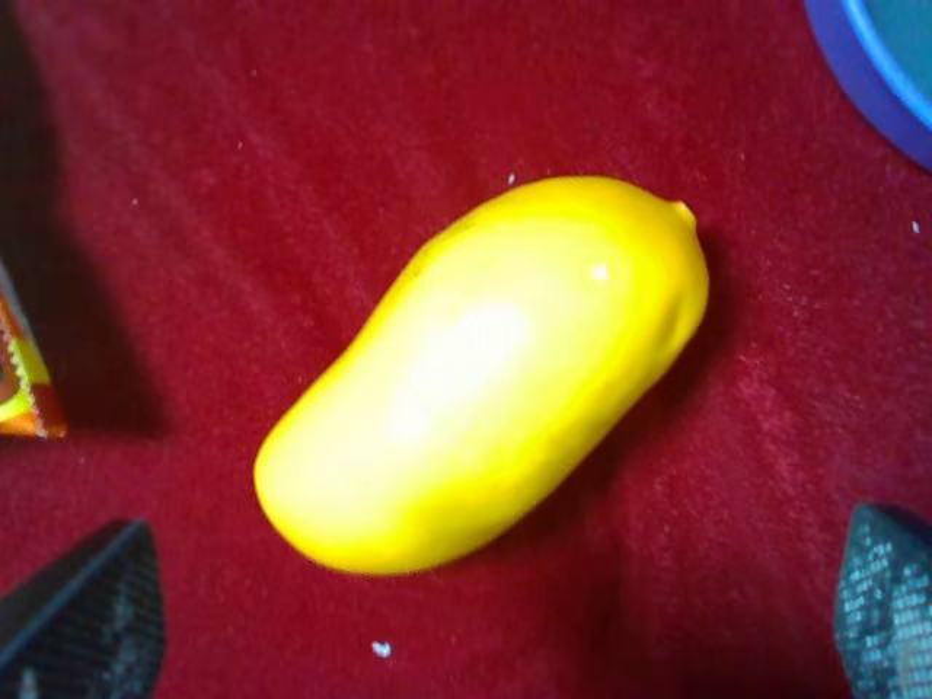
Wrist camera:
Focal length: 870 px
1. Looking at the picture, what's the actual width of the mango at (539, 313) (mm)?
57 mm
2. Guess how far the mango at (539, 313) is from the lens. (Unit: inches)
7.1 in
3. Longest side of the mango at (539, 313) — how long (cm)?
11.3 cm
